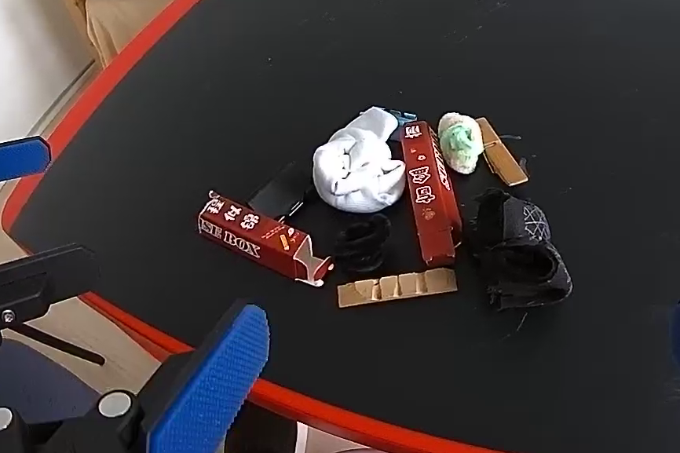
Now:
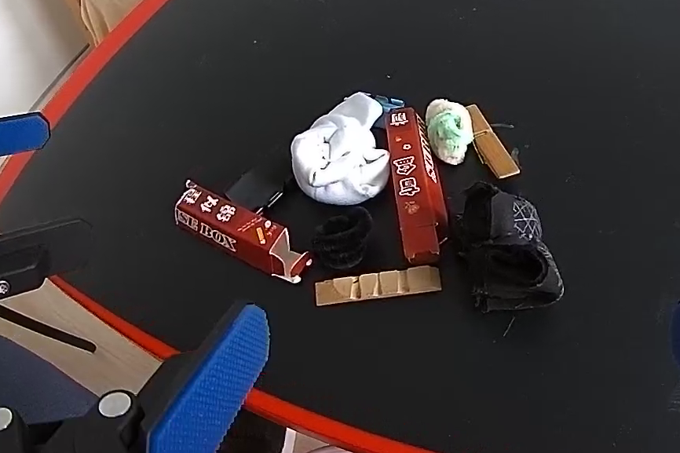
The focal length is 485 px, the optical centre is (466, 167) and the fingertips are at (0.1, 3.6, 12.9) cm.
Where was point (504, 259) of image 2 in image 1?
[516, 259]
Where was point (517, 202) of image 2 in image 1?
[527, 206]
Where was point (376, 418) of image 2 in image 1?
[391, 412]
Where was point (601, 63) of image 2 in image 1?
[601, 77]
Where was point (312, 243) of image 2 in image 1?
[334, 249]
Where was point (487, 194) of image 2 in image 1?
[499, 199]
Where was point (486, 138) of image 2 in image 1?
[495, 149]
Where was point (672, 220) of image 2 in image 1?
[671, 223]
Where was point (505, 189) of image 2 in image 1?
[515, 195]
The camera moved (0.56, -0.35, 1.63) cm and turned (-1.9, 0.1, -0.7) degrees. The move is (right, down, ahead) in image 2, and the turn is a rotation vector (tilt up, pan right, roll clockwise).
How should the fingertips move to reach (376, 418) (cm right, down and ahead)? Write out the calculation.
Same point in image 1: (391, 412)
Lens distortion: too large to triangulate
Estimated depth ≈ 18.2 cm
Right of the camera ≈ -3.8 cm
Down from the camera ≈ 10.6 cm
Offset = (right, down, depth) - fingertips = (-3.8, 10.6, 18.2) - (0.1, 3.6, 12.9) = (-3.9, 7.0, 5.3) cm
Between the fingers? no
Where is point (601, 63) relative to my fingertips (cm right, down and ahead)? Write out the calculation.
Same point in image 1: (601, 77)
Lens distortion: small
Corrected for the turn = (601, 77) rotated by (1.9, -0.1, 0.7) degrees = (602, 62)
Parallax in x = 602 - 601 = 1 px, too small to triangulate
Estimated depth ≈ 31.6 cm
Right of the camera ≈ 9.3 cm
Down from the camera ≈ -7.1 cm
Offset = (right, down, depth) - fingertips = (9.3, -7.1, 31.6) - (0.1, 3.6, 12.9) = (9.2, -10.7, 18.7) cm
Between the fingers? no
